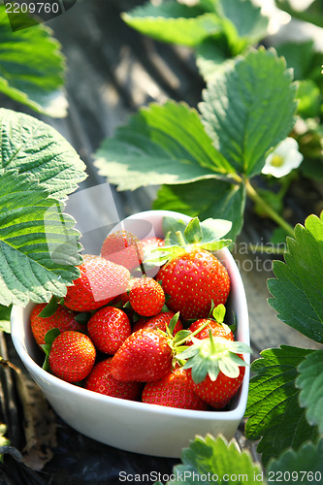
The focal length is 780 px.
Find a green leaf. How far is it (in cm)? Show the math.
Pixel: (159, 149)
Opposite edges: (95, 157), (210, 143)
Size in pixels = √((210 − 95)² + (157 − 143)²) = 116 px
Actual size ≈ 7.2 cm
Distance = focal length × actual size ÷ size in pixels = 780 × 7.2 ÷ 116 = 48.4 cm
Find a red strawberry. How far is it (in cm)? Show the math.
Pixel: (194, 283)
Opposite edges: (169, 295), (225, 269)
Size in pixels = √((225 − 169)² + (295 − 269)²) = 62 px
Actual size ≈ 2.9 cm
Distance = focal length × actual size ÷ size in pixels = 780 × 2.9 ÷ 62 = 36.5 cm
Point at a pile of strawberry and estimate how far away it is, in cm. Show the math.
Pixel: (147, 321)
Opposite edges: (37, 342), (223, 306)
Size in pixels = √((223 − 37)² + (342 − 306)²) = 189 px
Actual size ≈ 8.9 cm
Distance = focal length × actual size ÷ size in pixels = 780 × 8.9 ÷ 189 = 36.7 cm
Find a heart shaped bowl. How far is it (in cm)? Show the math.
Pixel: (139, 414)
Opposite edges: (61, 416), (247, 331)
Size in pixels = √((247 − 61)² + (416 − 331)²) = 205 px
Actual size ≈ 9.3 cm
Distance = focal length × actual size ÷ size in pixels = 780 × 9.3 ÷ 205 = 35.4 cm
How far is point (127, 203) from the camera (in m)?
0.520
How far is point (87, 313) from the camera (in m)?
0.377
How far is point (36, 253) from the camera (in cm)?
36.3
